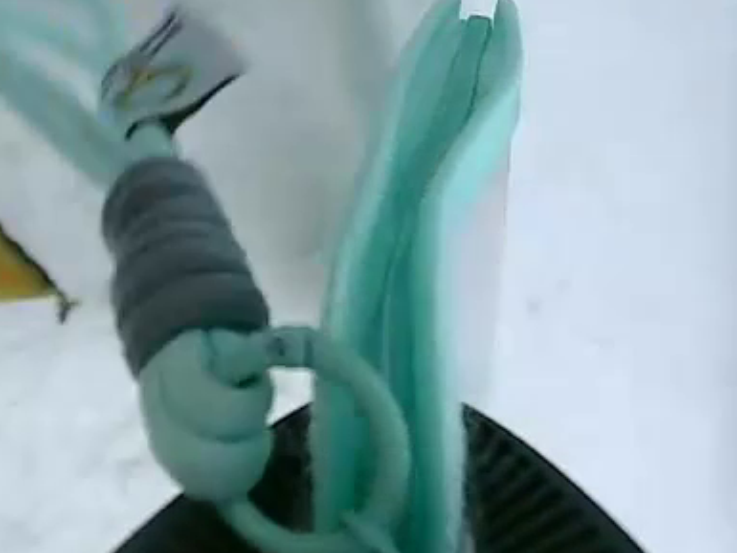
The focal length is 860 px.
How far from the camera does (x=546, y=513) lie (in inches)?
4.35

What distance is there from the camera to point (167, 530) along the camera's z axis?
0.108m

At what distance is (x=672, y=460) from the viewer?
39.9cm

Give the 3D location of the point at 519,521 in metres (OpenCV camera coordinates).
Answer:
(0.020, 0.032, 0.110)

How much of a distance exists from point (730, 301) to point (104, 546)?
30.6 cm

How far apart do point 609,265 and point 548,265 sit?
3.6 centimetres

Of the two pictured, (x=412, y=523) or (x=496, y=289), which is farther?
(x=496, y=289)

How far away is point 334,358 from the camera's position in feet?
0.387

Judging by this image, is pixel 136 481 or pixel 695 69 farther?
pixel 695 69

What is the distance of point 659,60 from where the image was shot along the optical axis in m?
0.380

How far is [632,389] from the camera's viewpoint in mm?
382

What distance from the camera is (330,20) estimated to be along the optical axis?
29.7 centimetres

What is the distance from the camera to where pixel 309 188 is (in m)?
0.296

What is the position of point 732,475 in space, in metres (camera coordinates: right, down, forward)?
(0.185, 0.101, 0.423)

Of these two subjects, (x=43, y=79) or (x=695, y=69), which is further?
(x=695, y=69)

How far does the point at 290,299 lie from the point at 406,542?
17.9cm

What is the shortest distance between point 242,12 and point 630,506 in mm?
268
